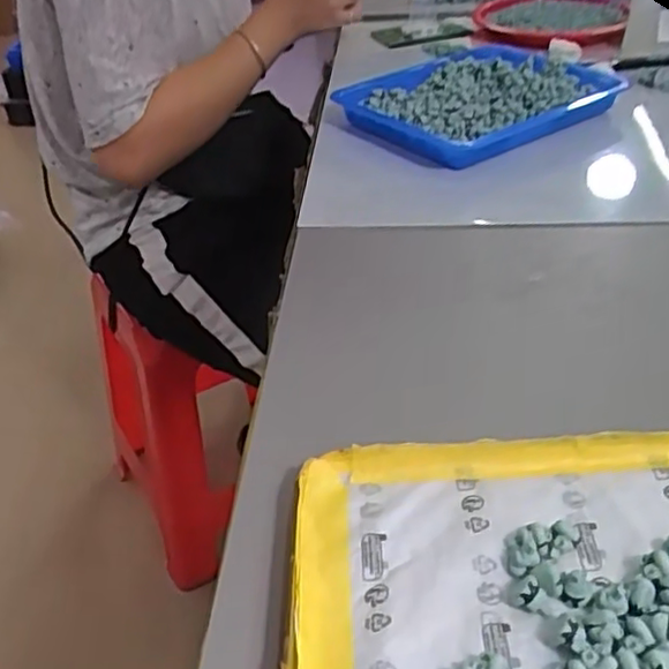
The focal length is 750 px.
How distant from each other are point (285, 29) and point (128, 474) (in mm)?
870

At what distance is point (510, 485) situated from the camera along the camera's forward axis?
31.9 cm

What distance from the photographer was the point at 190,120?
2.727ft

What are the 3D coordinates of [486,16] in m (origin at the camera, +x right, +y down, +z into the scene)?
(0.178, -0.373, 0.877)

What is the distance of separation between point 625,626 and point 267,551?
13.2 centimetres

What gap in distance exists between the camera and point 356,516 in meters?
0.31

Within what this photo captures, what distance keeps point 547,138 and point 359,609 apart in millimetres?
474

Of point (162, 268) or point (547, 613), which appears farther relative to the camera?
point (162, 268)

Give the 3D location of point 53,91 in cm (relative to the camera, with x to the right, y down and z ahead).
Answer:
(-32.2, -27.8, 85.6)

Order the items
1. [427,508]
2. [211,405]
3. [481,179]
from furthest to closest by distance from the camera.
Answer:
1. [211,405]
2. [481,179]
3. [427,508]

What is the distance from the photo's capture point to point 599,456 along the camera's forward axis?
0.32 metres

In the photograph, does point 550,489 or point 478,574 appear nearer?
point 478,574

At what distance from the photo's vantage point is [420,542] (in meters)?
0.30

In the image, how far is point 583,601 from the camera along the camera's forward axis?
0.27 metres

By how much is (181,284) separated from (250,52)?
0.900 ft

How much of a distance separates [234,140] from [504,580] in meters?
0.73

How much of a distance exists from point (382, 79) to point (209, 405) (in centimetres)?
94.6

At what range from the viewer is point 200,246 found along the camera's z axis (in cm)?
94.5

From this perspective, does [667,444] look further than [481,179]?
No

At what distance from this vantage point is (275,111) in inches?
36.32

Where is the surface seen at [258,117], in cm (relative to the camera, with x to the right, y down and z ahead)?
(-9.2, -26.4, 90.7)

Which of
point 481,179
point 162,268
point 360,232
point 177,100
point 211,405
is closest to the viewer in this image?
point 360,232

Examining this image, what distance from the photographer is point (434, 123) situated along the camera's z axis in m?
0.60
